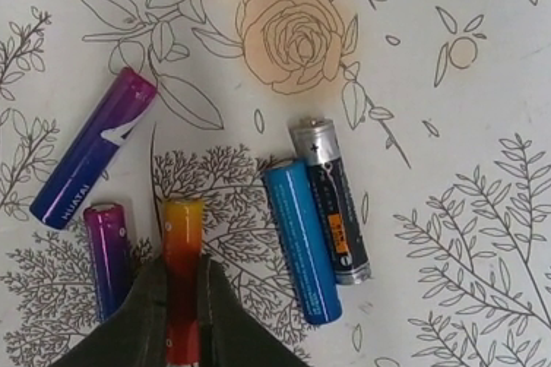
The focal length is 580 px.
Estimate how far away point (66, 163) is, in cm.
13.9
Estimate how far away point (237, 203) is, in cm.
15.0
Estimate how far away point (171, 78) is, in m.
0.14
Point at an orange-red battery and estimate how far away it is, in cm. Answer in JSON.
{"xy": [181, 222], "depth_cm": 14.2}
